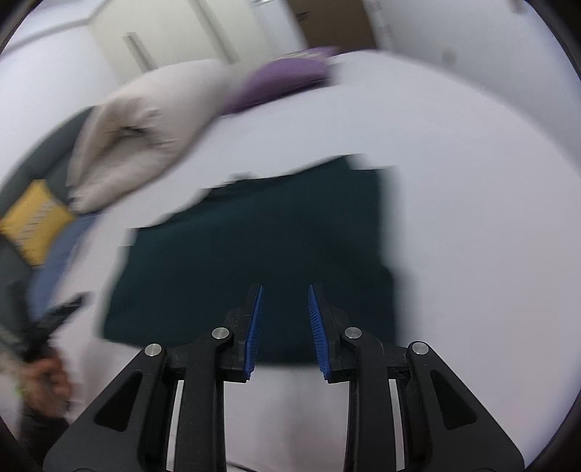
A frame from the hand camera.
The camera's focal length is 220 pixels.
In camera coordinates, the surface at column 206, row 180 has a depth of 43 centimetres.
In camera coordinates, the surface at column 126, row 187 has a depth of 69 centimetres.
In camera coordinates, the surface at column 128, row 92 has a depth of 46 centimetres.
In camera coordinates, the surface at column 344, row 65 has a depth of 66 centimetres.
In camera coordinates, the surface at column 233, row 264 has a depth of 24 centimetres.
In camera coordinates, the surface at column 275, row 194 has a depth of 29 centimetres.
